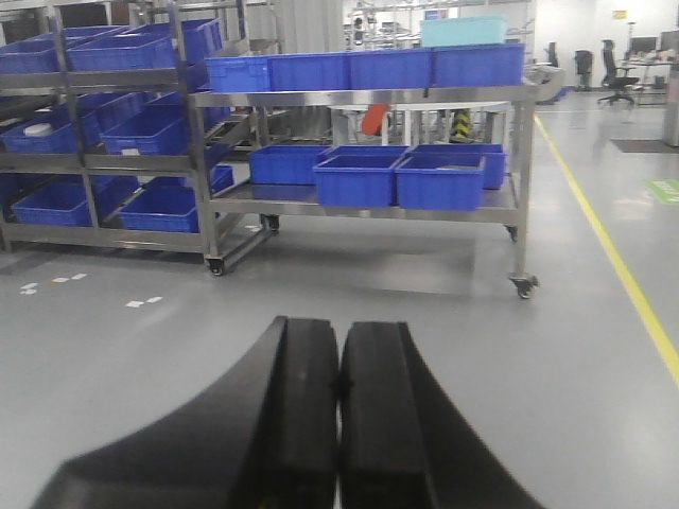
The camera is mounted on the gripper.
If I drew a straight line from the spot at (103, 33) to the spot at (195, 244), how long would it be (m)?
=> 1.14 m
Find the distance between the spot at (149, 393) and the camera. Answer in m.
=> 1.66 m
From where this photo was taken, how far away is the spot at (195, 244) (m)?
=> 2.51 m
distance camera the spot at (537, 281)
Answer in m.
=> 2.08 m
How far is the spot at (615, 390) from where the picture was taken (m)?
=> 1.57 m
What is the depth value of the spot at (103, 33) (m)?
=> 2.61 m
how much further is the spot at (45, 226) than the spot at (398, 390) from the cam
Answer in m.
=> 2.69 m
